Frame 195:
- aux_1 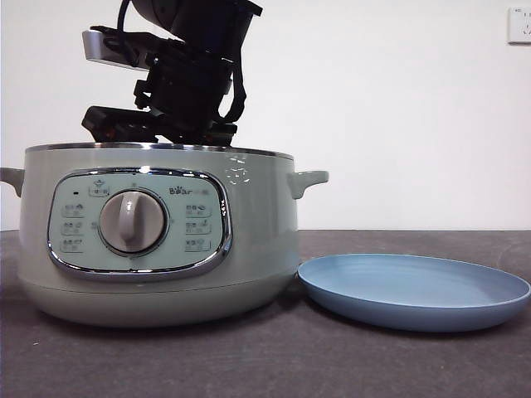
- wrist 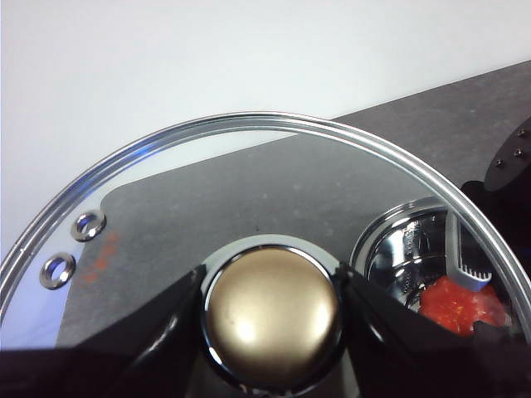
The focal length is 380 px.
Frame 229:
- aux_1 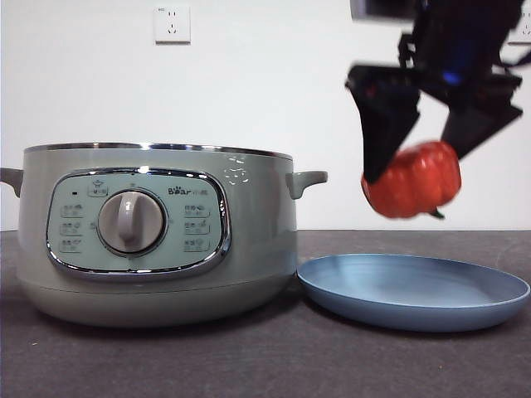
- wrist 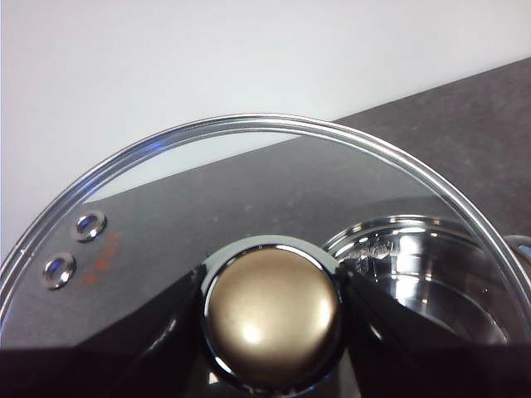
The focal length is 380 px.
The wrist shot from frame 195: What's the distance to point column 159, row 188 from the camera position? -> 826 millimetres
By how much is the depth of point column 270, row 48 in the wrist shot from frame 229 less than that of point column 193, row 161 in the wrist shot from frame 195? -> 133 millimetres
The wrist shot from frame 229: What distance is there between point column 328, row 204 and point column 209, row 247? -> 223 millimetres
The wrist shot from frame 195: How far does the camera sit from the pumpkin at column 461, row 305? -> 363 millimetres
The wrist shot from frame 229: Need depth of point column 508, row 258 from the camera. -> 164 millimetres
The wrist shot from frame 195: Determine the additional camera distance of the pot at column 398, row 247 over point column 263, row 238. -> 314 millimetres
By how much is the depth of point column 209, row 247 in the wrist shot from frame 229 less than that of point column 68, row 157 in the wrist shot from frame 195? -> 127 millimetres
